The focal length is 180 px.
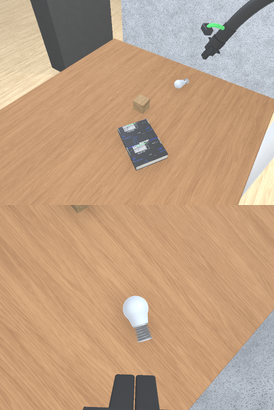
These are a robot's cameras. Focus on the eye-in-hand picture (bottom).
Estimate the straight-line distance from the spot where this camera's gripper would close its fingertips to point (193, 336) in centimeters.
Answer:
23.5

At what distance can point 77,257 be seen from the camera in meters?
0.315

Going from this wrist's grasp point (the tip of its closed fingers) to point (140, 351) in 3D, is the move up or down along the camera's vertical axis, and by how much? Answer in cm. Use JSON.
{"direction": "down", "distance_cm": 2.2}

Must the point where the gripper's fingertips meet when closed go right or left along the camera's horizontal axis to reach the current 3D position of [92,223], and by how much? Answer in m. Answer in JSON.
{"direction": "left", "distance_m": 0.079}

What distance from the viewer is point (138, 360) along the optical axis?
31.0 cm

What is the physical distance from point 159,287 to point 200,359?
149mm

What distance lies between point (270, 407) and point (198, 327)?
0.186m

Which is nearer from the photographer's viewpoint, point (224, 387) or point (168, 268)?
point (168, 268)

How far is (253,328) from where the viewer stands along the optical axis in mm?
365

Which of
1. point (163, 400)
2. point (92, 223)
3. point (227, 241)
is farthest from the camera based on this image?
point (227, 241)

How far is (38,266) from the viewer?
0.985 feet

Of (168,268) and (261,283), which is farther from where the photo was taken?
(261,283)

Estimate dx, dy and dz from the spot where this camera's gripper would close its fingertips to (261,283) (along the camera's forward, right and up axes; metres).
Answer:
(0.258, 0.260, 0.103)

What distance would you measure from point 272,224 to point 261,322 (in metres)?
0.227

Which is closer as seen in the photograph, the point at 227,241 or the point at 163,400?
the point at 163,400

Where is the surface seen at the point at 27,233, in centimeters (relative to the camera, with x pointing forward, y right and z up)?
(30.4, -18.1, 12.3)

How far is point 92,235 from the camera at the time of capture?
0.327m

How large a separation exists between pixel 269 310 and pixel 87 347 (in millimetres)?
366

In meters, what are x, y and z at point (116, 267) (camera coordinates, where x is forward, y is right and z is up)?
(0.327, -0.036, 0.071)

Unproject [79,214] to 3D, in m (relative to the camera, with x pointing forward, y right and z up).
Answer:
(0.327, -0.102, 0.165)

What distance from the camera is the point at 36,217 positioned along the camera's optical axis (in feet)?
1.021

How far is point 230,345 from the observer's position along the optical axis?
1.145 ft

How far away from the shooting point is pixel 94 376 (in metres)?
0.292

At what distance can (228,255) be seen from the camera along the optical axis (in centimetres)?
37.9

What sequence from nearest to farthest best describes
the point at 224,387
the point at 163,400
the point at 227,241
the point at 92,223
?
the point at 163,400 → the point at 92,223 → the point at 227,241 → the point at 224,387

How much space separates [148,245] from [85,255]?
11.8 cm

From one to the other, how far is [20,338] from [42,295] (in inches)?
2.83
